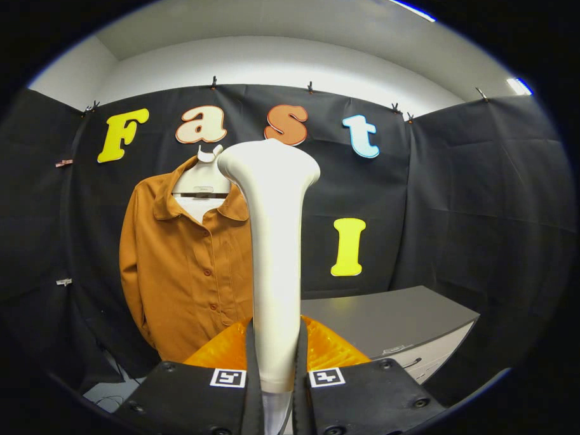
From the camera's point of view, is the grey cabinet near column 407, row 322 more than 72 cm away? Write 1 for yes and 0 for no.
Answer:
0
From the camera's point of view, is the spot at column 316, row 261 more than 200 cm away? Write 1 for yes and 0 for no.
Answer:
0
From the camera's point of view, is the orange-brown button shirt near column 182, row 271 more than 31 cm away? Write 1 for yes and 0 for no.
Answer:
1
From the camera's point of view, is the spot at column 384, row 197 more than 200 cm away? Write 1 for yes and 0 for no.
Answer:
0
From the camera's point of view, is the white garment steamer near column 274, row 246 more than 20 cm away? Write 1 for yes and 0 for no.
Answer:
0
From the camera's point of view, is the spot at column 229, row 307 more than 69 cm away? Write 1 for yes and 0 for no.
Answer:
0
